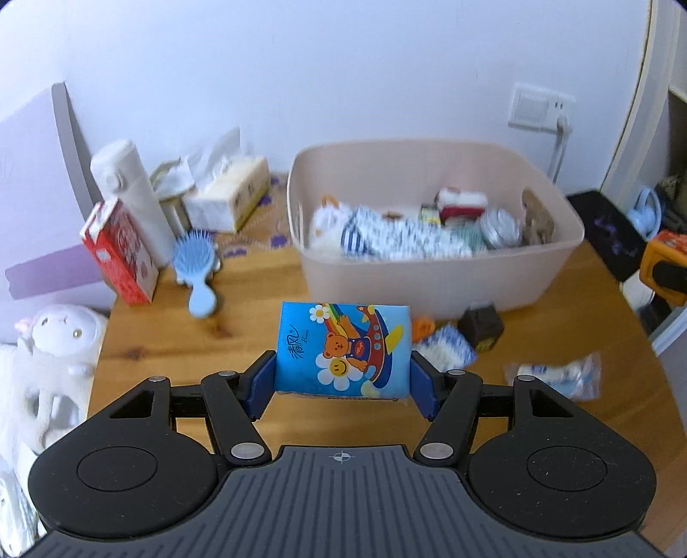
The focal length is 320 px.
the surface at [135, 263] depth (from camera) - 12.7 inches.
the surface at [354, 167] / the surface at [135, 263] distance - 11.3 inches.
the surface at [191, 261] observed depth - 14.3 inches.
